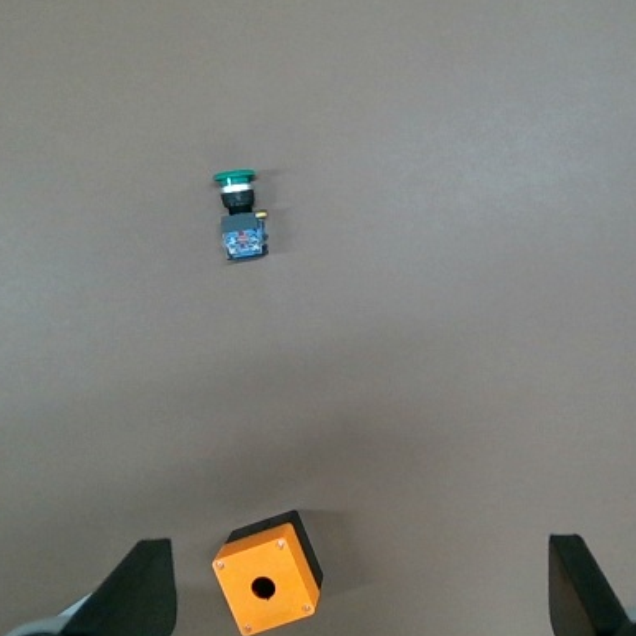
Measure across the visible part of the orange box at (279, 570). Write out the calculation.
True size ≈ 8.7 cm
Edges: (223, 591), (314, 558)
Size in pixels = sqrt((314 - 223)^2 + (591 - 558)^2) = 97 px
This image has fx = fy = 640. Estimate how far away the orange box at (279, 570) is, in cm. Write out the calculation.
Depth = focal length * true size / size in pixels = 640 * 8.7 / 97 = 57.4 cm
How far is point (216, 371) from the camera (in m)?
0.614
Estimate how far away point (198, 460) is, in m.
0.625
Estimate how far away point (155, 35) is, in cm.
57.6
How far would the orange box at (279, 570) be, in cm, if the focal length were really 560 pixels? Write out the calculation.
Depth = focal length * true size / size in pixels = 560 * 8.7 / 97 = 50.2 cm
